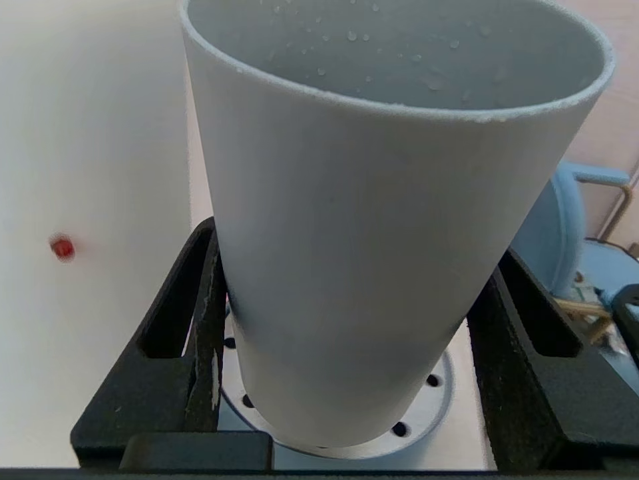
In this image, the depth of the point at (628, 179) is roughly 1071mm.
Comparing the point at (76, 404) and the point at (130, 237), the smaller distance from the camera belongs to the point at (130, 237).
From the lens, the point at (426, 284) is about 87mm away.
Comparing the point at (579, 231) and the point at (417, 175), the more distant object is the point at (579, 231).
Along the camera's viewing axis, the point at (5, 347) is 154mm out.
